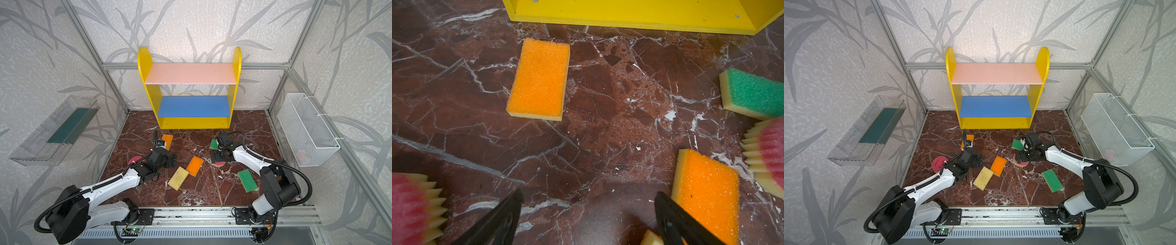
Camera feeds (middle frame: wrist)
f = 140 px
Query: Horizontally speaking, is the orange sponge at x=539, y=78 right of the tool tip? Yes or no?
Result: no
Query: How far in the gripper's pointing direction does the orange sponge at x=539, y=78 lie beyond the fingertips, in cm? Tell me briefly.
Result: The axial distance from the jaws to the orange sponge at x=539, y=78 is 13.5 cm.
